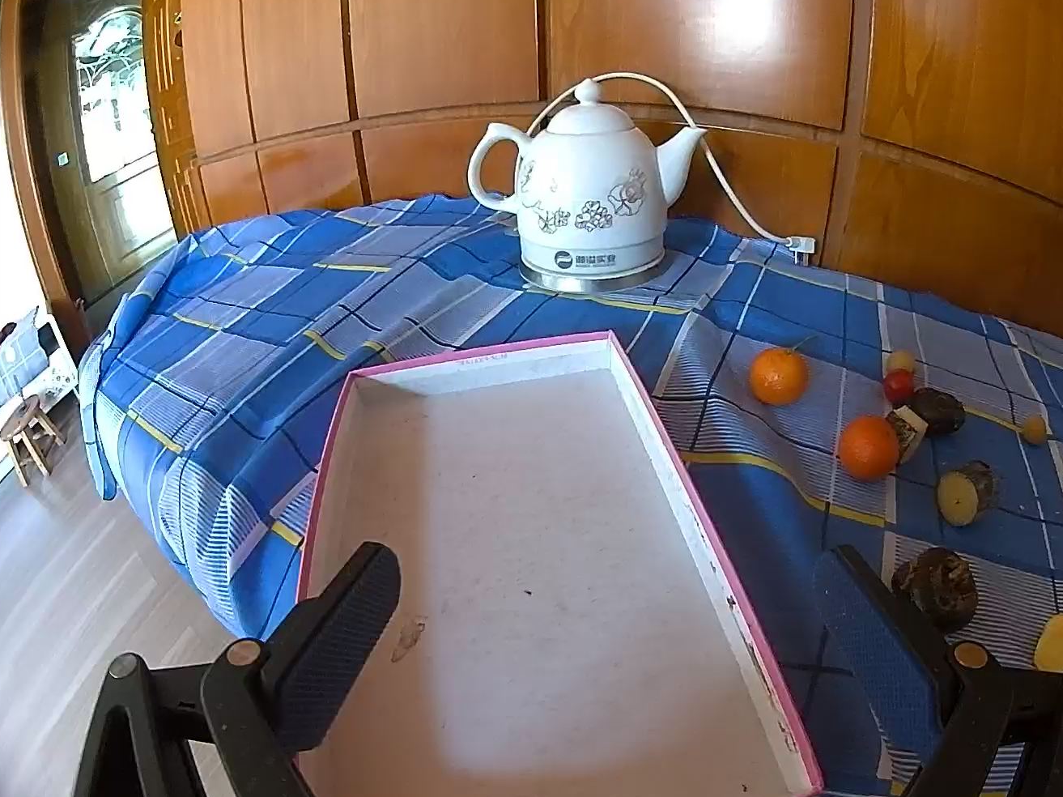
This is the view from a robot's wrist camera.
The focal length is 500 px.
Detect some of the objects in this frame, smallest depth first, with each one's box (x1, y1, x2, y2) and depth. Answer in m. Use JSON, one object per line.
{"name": "dark brown dried fruit", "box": [891, 547, 978, 633], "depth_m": 0.184}
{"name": "orange fruit", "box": [836, 415, 899, 481], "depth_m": 0.254}
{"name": "dark brown dried fruit", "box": [907, 387, 965, 437], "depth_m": 0.292}
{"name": "orange fruit", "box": [749, 347, 810, 406], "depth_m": 0.307}
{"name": "red cherry tomato", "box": [883, 369, 915, 406], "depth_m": 0.323}
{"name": "small yellow fruit", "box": [883, 349, 916, 376], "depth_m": 0.346}
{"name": "white electric kettle", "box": [467, 79, 704, 290], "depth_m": 0.400}

